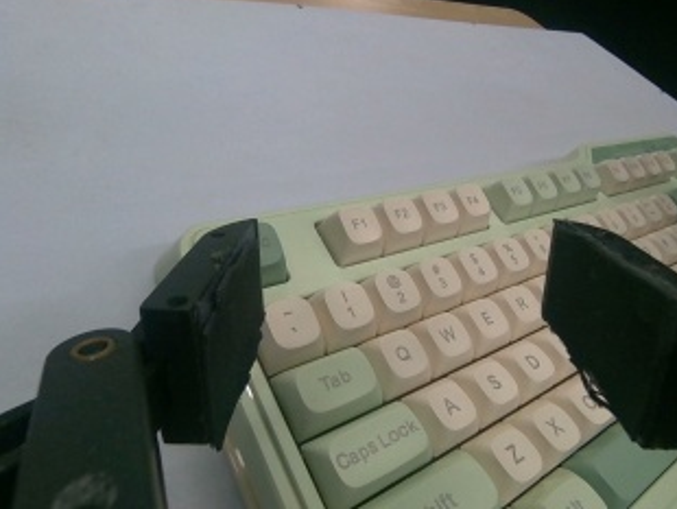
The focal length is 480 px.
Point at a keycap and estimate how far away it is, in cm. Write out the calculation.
Location: (374, 448)
Edges: (314, 482), (422, 428)
Size in the image = √((422 − 314)² + (482 − 428)²) = 121 px
Real size ≈ 3.1 cm
Depth = focal length × real size ÷ size in the image = 480 × 3.1 ÷ 121 = 12.3 cm
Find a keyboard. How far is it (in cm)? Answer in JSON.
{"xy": [416, 405], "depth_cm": 13.0}
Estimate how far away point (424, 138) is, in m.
0.292
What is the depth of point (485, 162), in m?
0.294
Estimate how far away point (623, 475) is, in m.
0.138
